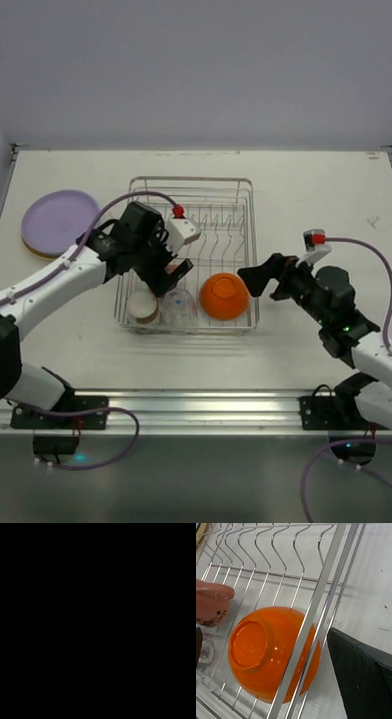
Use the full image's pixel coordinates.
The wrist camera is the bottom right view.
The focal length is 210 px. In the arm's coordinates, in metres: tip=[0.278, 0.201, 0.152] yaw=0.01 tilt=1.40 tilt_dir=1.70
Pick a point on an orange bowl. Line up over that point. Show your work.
Orange bowl: at (271, 657)
Where the gripper would land: (310, 650)
Offset right in the picture ≈ -0.034 m
Offset up in the picture ≈ -0.005 m
Picture right, in the arm's axes = (cos(yaw), sin(yaw)) = (cos(0.01), sin(0.01)) = (1.000, 0.010)
Picture up, in the arm's axes = (-sin(yaw), cos(yaw)) = (-0.010, 1.000)
Move = offset right * picture right + offset up * picture up = -0.034 * (1.000, 0.010) + (-0.005) * (-0.010, 1.000) = (-0.034, -0.005) m
Target = tip + move = (0.278, 0.201) + (-0.034, -0.005) = (0.244, 0.196) m
Distance to move = sqrt((-0.034)^2 + (-0.005)^2) = 0.034 m
Already lined up (within 0.02 m)? 0.034 >= 0.02, so no
